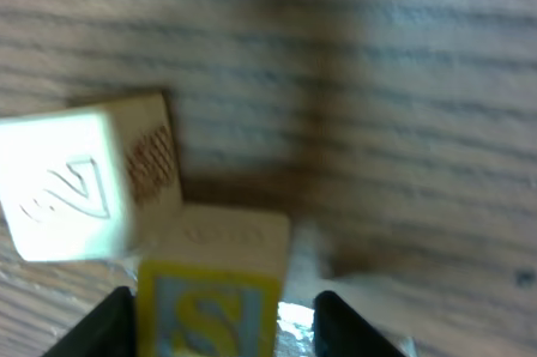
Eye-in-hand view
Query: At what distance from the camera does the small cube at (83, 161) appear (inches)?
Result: 3.0
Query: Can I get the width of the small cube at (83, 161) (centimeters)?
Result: 4.0
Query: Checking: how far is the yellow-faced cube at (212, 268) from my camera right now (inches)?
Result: 3.0
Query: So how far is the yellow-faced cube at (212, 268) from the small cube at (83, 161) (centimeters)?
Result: 3.3
